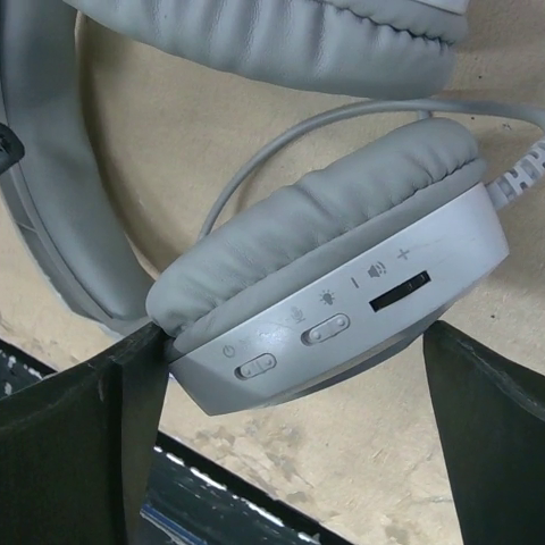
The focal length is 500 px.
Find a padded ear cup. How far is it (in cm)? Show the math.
Pixel: (328, 216)
Opposite edges: (152, 319), (470, 134)
Apparent size = √((470 - 152)² + (319 - 134)²) = 368 px
Actual size ≈ 9.2 cm
Distance = focal length × actual size / apparent size = 500 × 9.2 / 368 = 12.5 cm
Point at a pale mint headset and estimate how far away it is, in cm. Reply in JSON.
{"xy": [359, 48], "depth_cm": 11.0}
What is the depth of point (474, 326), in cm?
19.2
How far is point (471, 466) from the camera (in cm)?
10.9
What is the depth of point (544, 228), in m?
0.17
